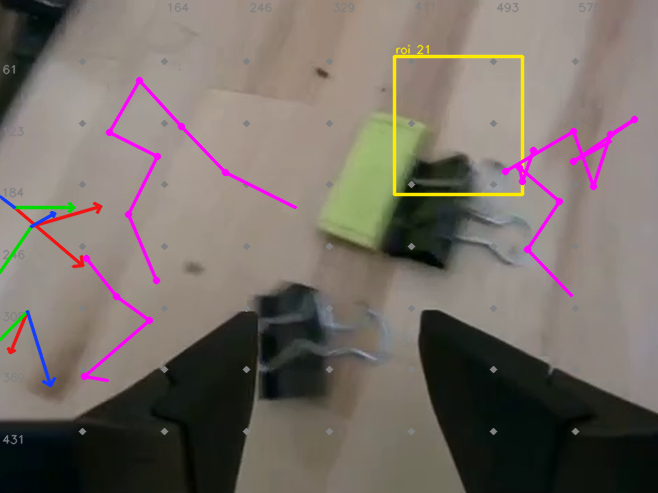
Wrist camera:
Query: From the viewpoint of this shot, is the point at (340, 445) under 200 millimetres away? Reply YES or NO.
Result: YES.
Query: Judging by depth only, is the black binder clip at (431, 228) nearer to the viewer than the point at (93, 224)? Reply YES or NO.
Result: YES.
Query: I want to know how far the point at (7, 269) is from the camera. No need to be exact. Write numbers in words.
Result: One hundred seventy-three millimetres.
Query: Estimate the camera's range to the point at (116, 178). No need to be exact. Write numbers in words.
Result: One hundred seventy-eight millimetres.
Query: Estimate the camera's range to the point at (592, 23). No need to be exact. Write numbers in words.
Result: One hundred sixty-three millimetres.
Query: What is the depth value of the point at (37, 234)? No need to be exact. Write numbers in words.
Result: One hundred seventy-six millimetres.
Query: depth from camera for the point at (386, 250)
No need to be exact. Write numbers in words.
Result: One hundred forty-seven millimetres.
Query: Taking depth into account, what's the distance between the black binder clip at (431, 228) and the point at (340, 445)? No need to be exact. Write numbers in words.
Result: Seventy millimetres.
